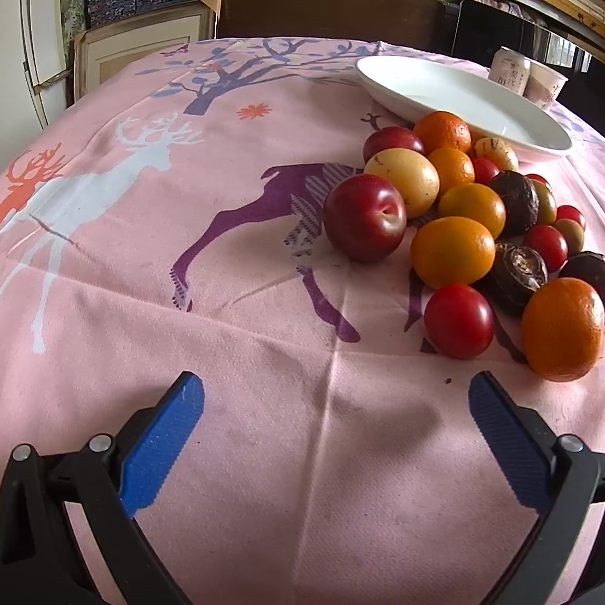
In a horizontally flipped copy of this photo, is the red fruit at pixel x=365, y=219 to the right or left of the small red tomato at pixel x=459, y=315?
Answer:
right
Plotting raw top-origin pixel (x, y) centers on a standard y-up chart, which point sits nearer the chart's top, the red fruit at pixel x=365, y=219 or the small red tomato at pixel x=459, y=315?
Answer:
the small red tomato
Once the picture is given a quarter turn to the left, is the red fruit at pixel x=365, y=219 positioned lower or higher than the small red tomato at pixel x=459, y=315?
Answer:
lower
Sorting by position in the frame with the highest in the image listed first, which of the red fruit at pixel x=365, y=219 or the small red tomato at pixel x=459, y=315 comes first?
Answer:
the red fruit
